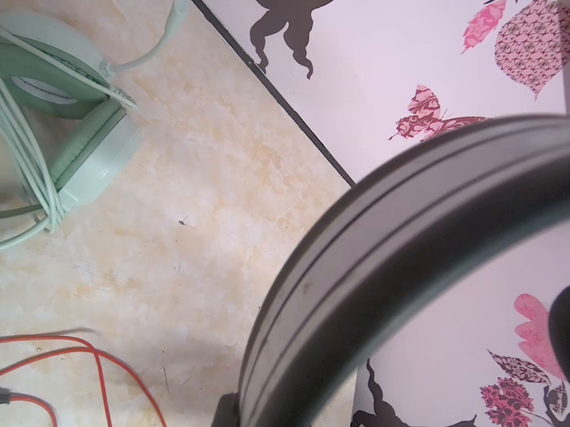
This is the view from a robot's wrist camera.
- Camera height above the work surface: 366 millimetres
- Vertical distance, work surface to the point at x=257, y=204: 0 millimetres
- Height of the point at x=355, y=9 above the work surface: 163 millimetres
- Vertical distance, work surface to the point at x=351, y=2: 163 millimetres
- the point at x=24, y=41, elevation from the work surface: 92 millimetres
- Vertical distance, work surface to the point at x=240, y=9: 20 millimetres
